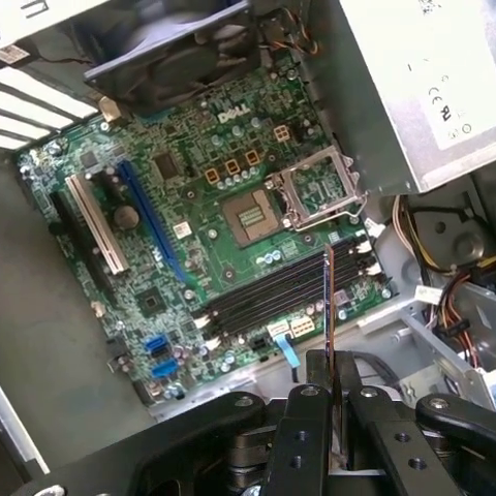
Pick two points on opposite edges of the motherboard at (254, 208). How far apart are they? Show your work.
Actual size ≈ 25.1 cm
Endpoints: (83, 288), (351, 164)
Size in the image = sqrt((351 - 83)^2 + (288 - 164)^2) = 295 px
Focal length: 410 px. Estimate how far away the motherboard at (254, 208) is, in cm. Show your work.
Distance from the camera = focal length * actual size / size in the image = 410 * 25.1 / 295 = 34.9 cm
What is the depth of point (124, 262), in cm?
34.4
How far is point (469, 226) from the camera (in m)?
0.372
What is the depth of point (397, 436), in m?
0.093
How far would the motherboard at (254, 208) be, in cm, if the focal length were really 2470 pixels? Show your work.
Distance from the camera = focal length * actual size / size in the image = 2470 * 25.1 / 295 = 210.2 cm
